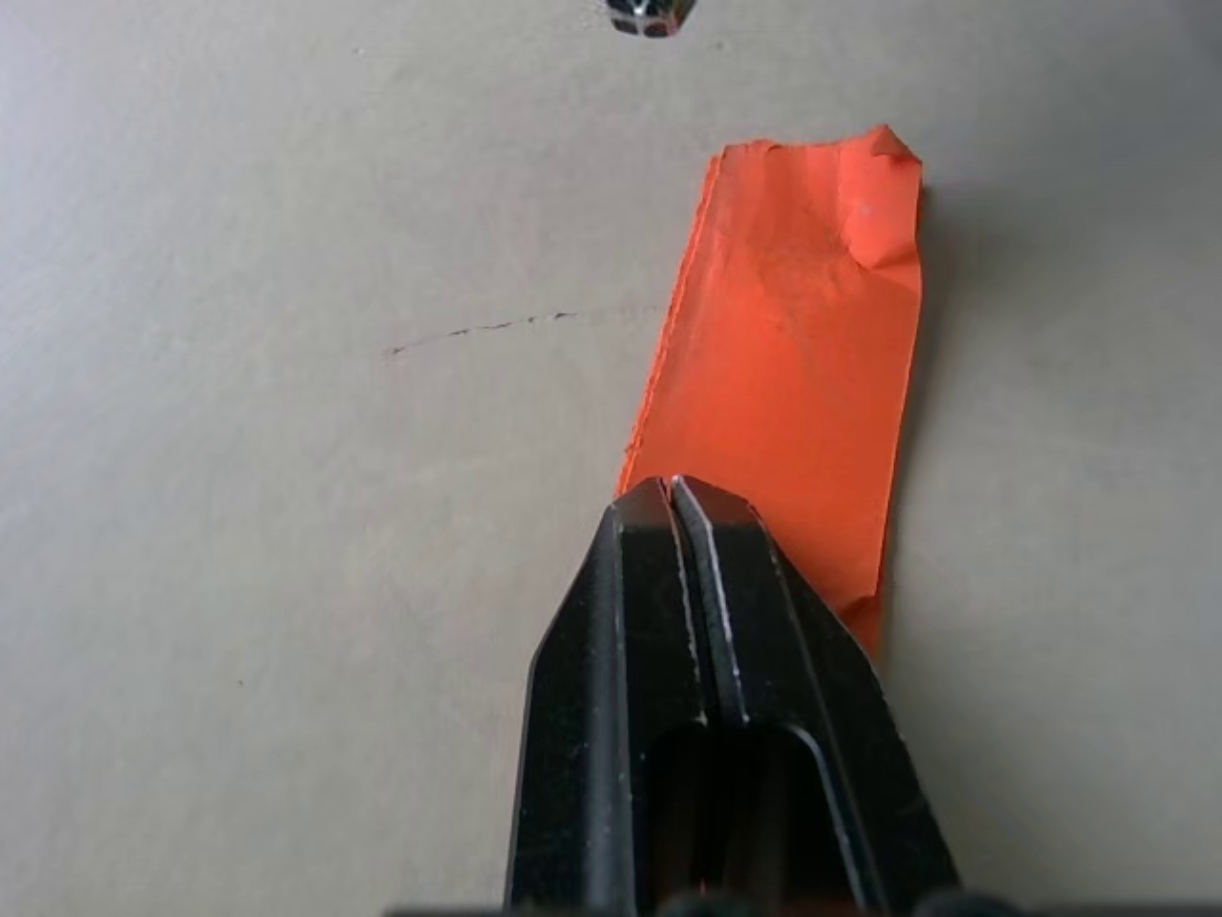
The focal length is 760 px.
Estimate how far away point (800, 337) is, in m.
0.115
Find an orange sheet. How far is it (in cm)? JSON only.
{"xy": [778, 381], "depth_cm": 11.3}
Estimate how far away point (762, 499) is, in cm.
10.5
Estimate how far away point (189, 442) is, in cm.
12.0
